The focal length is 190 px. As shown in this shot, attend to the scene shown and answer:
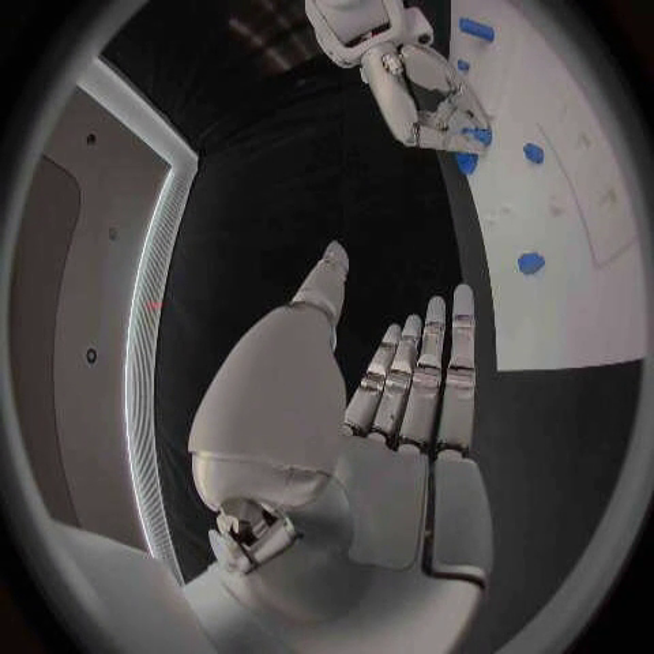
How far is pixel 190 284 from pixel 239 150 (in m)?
0.841

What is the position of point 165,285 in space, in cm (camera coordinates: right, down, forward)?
(-119.5, -25.9, 101.0)

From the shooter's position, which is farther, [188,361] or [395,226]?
[188,361]

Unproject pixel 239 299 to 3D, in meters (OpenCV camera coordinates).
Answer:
(-0.428, -0.116, 0.803)

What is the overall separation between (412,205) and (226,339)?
0.903 meters

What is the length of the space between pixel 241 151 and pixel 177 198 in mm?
575

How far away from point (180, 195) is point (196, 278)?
0.693 metres

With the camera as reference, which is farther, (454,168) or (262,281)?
(262,281)

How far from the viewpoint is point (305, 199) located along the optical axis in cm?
75.9

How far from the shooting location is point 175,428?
81.7cm

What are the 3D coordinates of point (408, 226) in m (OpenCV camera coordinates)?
(0.268, -0.288, 0.579)

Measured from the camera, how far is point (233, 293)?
2.683ft

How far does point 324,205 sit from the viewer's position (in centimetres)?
72.2

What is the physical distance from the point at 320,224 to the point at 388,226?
276 mm

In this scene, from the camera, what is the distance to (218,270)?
0.875 m

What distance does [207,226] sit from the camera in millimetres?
969

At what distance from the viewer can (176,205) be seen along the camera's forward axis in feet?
3.240

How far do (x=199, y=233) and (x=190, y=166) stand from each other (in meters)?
0.627

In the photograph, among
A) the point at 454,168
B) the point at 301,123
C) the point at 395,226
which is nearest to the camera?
the point at 454,168

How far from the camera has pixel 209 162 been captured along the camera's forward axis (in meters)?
1.126

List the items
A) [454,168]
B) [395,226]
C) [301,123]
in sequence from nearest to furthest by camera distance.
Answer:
[454,168] → [395,226] → [301,123]

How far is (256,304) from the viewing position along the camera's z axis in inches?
30.22
